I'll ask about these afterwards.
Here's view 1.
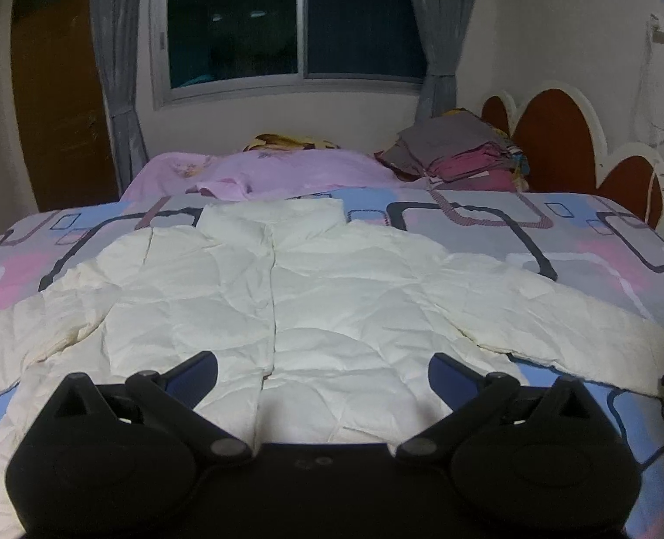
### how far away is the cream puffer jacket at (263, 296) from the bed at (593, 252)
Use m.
roughly 0.581 m

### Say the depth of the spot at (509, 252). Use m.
roughly 0.455 m

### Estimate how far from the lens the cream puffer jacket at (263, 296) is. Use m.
roughly 0.329 m

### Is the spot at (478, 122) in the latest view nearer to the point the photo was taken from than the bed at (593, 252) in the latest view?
no

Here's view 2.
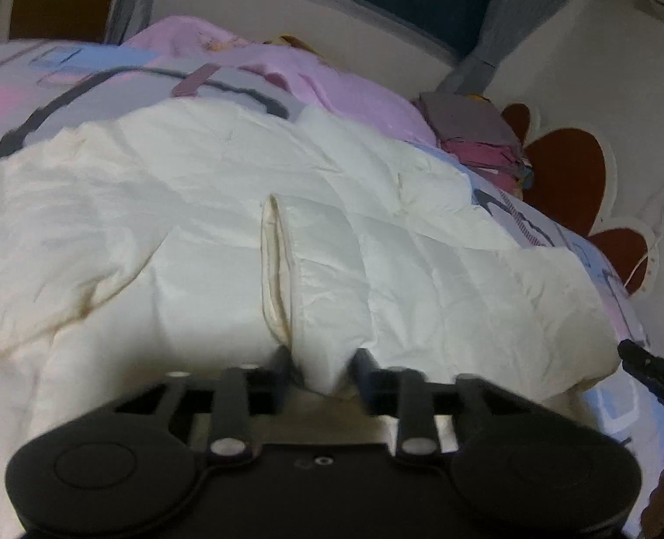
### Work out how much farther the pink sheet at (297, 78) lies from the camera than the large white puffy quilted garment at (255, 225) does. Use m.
roughly 0.216 m

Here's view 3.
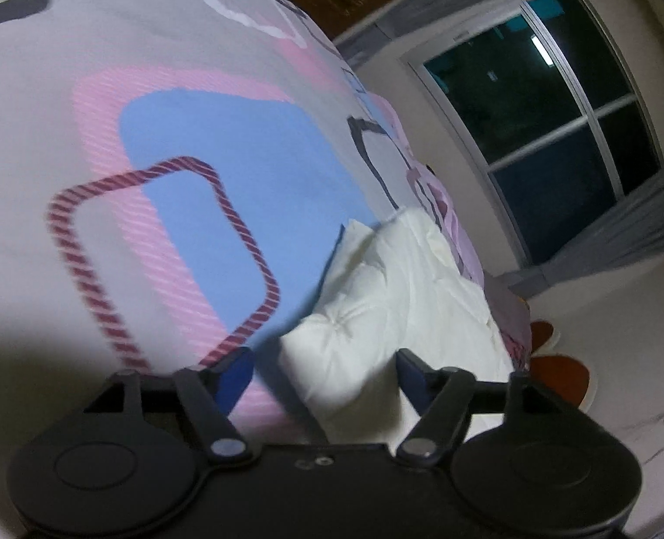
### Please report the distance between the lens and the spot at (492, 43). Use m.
roughly 1.441 m

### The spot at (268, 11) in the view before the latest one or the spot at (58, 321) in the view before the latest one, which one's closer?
the spot at (58, 321) in the view before the latest one

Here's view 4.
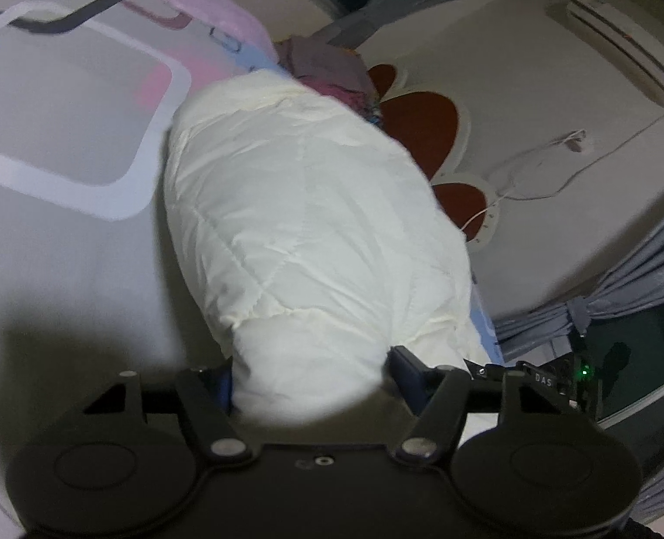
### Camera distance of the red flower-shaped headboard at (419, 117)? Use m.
roughly 1.494 m

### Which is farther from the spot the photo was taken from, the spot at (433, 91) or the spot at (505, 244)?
the spot at (433, 91)

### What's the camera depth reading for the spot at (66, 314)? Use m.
roughly 0.111 m

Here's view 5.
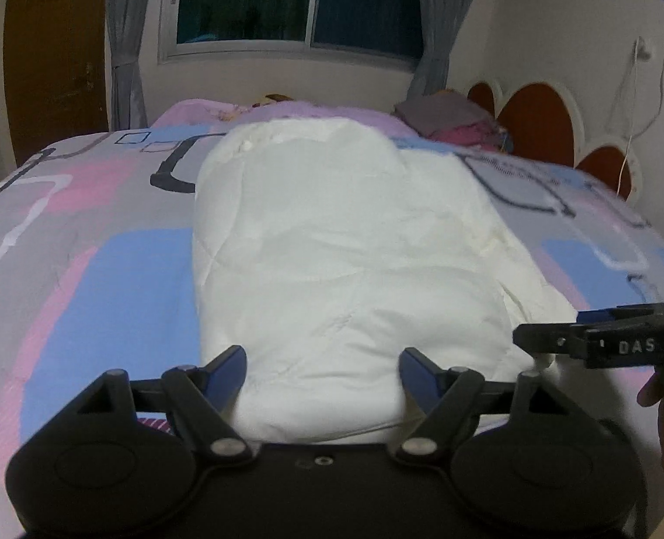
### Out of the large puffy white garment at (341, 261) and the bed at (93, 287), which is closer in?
the large puffy white garment

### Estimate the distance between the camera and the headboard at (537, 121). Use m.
roughly 1.355 m

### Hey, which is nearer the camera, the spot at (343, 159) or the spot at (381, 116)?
the spot at (343, 159)

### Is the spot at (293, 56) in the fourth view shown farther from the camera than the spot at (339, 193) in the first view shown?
yes

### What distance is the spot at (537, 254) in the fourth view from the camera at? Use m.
roughly 1.070 m

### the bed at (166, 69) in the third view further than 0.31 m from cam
no

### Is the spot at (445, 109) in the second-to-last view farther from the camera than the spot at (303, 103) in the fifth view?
yes

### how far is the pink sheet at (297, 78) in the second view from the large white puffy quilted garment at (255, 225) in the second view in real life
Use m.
roughly 0.328 m

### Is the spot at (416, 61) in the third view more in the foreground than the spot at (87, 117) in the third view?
no

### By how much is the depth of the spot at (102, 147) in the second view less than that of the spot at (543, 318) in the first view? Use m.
0.128 m

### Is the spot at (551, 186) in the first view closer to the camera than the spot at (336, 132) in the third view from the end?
no

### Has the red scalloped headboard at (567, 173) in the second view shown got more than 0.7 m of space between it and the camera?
yes

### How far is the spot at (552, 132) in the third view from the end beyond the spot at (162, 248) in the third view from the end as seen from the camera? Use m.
roughly 1.426 m

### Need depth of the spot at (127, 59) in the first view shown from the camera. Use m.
roughly 1.243 m

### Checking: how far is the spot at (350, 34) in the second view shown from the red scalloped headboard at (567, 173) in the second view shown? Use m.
roughly 1.251 m

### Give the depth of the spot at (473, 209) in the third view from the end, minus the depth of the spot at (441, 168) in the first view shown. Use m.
0.601 m

